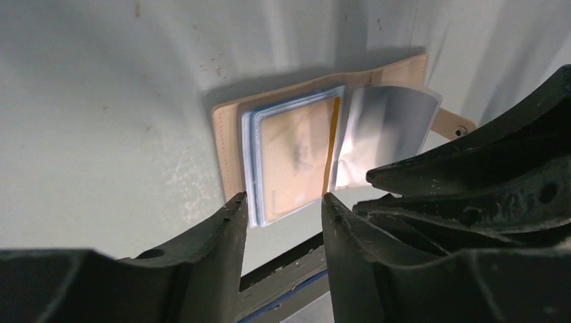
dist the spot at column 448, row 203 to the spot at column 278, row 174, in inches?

~3.8 in

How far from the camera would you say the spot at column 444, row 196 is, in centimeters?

~14.3 cm

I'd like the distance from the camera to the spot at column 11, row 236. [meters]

~0.132 m

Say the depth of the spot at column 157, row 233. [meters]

~0.176 m

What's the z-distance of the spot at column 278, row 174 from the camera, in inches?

~7.2 in

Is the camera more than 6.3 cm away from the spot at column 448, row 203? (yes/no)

yes

